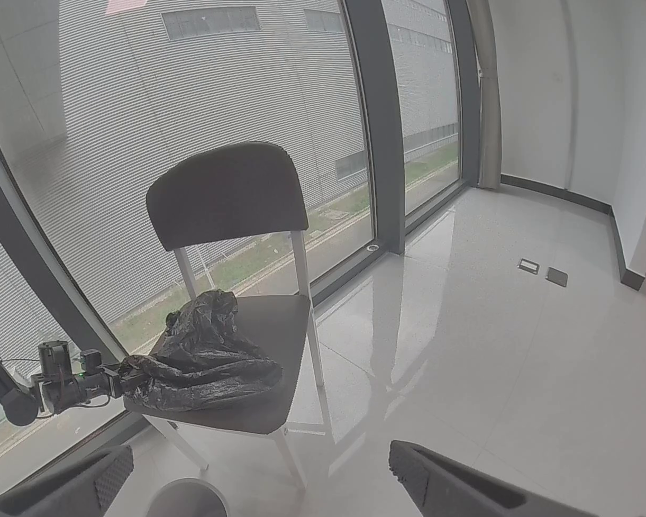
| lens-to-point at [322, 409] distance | 83.9 centimetres. |
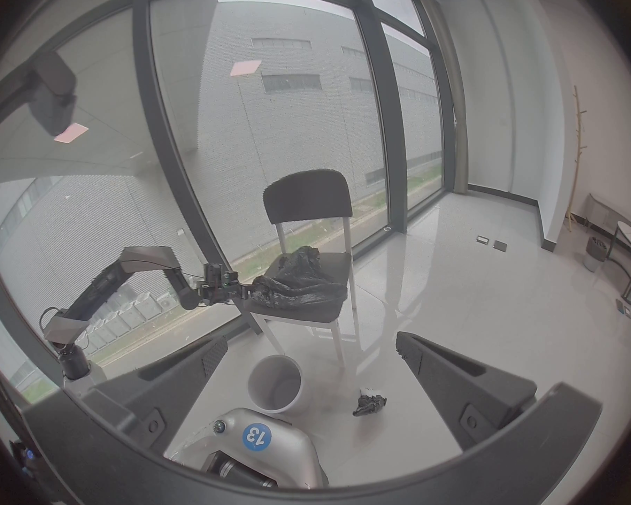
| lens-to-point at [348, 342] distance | 88.7 centimetres. |
